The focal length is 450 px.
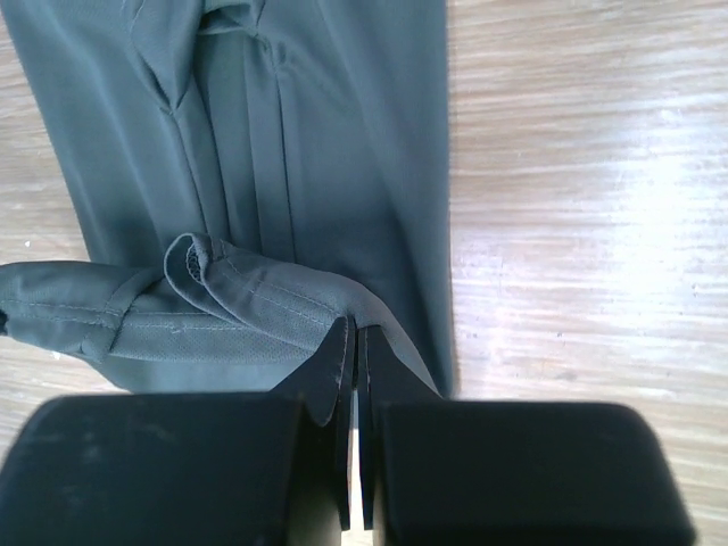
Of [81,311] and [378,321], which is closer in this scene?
[378,321]

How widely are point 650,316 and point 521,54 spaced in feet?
0.425

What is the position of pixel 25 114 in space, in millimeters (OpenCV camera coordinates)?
(-202, -94, 262)

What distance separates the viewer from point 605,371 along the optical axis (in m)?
0.219

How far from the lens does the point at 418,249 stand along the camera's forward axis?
0.217 metres

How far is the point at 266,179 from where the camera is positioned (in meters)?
0.227

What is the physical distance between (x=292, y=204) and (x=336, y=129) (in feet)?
0.146

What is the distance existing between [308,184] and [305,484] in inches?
7.38

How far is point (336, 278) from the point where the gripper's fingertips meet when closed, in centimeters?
2.1

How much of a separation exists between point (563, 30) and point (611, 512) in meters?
0.187

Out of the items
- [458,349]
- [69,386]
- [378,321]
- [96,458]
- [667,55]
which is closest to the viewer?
[96,458]

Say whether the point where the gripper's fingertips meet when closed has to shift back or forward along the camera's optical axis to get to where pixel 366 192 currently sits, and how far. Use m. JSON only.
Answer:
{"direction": "forward", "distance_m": 0.065}

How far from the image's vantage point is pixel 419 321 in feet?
0.764

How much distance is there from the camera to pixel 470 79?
185mm

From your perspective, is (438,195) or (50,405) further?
(438,195)

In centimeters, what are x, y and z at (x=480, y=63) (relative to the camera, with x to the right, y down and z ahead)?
(4.7, -8.6, 18.2)

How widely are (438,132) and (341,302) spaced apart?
0.094 metres

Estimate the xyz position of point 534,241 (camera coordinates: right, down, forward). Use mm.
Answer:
(77, -14, 204)

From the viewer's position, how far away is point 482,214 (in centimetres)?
20.6

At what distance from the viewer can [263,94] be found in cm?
21.0

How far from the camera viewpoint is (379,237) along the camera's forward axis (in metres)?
0.221

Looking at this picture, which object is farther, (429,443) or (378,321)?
(378,321)

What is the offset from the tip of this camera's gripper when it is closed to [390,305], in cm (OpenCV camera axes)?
(1.6, -0.1, 8.1)

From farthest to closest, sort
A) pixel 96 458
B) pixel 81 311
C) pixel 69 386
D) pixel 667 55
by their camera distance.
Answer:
pixel 69 386 > pixel 81 311 > pixel 667 55 > pixel 96 458

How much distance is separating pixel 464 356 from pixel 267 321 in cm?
12.0

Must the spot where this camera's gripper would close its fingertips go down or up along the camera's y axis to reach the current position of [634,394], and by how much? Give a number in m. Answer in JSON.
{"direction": "down", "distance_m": 0.042}

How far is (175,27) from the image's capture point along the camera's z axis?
0.195 metres
